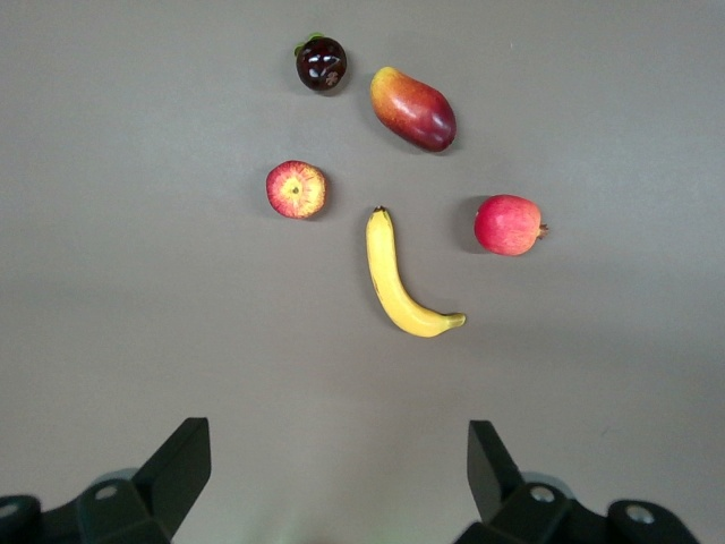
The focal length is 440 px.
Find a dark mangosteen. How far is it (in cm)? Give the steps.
Location: (320, 62)
Edges: (296, 64), (346, 64)
Size in the image = 346 - 296 = 50 px
Actual size ~ 5.9 cm
Distance from the camera = focal length * actual size / size in the image = 440 * 5.9 / 50 = 51.9 cm
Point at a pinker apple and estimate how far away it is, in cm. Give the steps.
Location: (509, 224)
Edges: (474, 226), (547, 226)
Size in the image = 547 - 474 = 73 px
Actual size ~ 9.3 cm
Distance from the camera = focal length * actual size / size in the image = 440 * 9.3 / 73 = 56.1 cm
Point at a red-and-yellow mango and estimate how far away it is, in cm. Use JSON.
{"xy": [414, 108], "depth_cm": 51.0}
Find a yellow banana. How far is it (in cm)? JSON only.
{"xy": [397, 278], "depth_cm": 57.1}
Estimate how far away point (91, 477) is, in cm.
68.1
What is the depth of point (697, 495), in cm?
63.5
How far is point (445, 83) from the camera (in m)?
0.553
